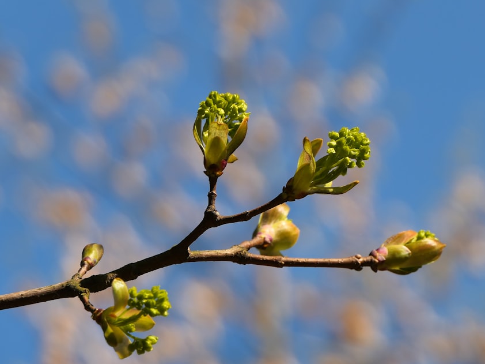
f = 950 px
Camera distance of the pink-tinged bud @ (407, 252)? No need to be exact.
26 centimeters
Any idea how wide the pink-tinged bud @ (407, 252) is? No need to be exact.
1 centimeter
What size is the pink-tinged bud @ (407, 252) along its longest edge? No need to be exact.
2 centimeters
